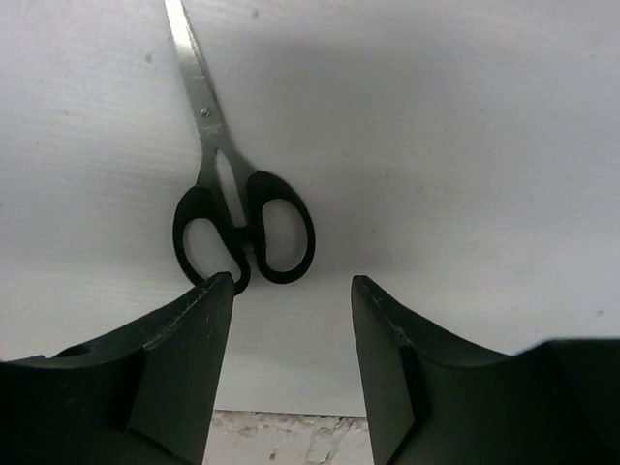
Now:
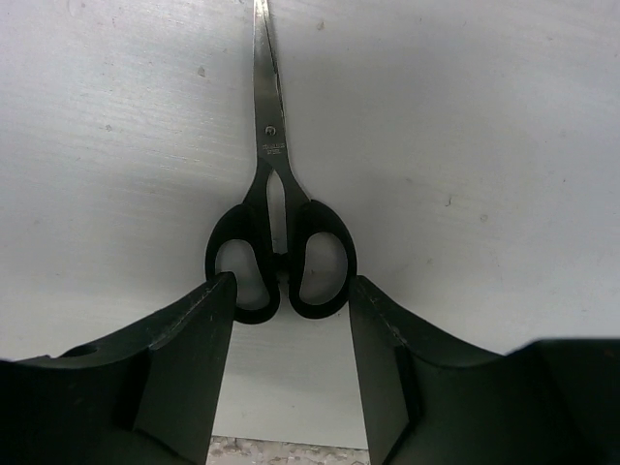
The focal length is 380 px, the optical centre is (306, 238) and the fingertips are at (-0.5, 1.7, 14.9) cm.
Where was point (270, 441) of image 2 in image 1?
[240, 411]
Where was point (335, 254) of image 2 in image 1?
[291, 219]
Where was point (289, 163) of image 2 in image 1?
[230, 141]
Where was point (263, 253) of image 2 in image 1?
[227, 229]
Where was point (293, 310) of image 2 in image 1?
[261, 278]
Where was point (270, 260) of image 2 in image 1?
[233, 234]
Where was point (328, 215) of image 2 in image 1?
[278, 183]
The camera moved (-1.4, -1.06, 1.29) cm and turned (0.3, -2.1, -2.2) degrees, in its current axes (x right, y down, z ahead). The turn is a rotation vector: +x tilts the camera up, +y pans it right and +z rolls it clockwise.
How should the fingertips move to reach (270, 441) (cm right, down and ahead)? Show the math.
Same point in image 1: (240, 411)
Lens distortion: small
With the camera's turn undone = (240, 411) rotated by (-0.3, 2.1, 2.2) degrees = (248, 410)
Shift in y = 410 - 441 = -31 px
Pixels from centre = 410 - 238 = 172 px
Depth = (focal length * move down - pixels from centre * move ahead) / shift = (380 * (-1.06) - 172 * 1.29) / (-31) = (-402.8 - 221.88) / (-31) = -624.68 / (-31) = 20.2 cm
Right of the camera = (x - centre x) * depth / focal length = (270 - 306) * 20.2 / 380 = -1.9 cm
Down from the camera = (y - centre y) * depth / focal length = (441 - 238) * 20.2 / 380 = 10.8 cm
From the fingertips = (right, down, depth) - fingertips = (-1.9, 10.8, 20.2) - (-0.5, 1.7, 14.9) = (-1.4, 9.1, 5.3) cm
Between the fingers? no
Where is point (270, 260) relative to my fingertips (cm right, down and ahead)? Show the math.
Same point in image 1: (233, 234)
Lens distortion: small
With the camera's turn undone = (233, 234) rotated by (-0.3, 2.1, 2.2) degrees = (248, 233)
Shift in y = 233 - 260 = -27 px
Pixels from centre = 233 - 238 = -5 px
Depth = (focal length * move down - pixels from centre * move ahead) / shift = (380 * (-1.06) - (-5) * 1.29) / (-27) = (-402.8 - (-6.45)) / (-27) = -396.35 / (-27) = 14.7 cm
Right of the camera = (x - centre x) * depth / focal length = (270 - 306) * 14.7 / 380 = -1.4 cm
Down from the camera = (y - centre y) * depth / focal length = (260 - 238) * 14.7 / 380 = 0.9 cm
From the fingertips = (right, down, depth) - fingertips = (-1.4, 0.9, 14.7) - (-0.5, 1.7, 14.9) = (-0.9, -0.8, -0.2) cm
Between the fingers? maybe
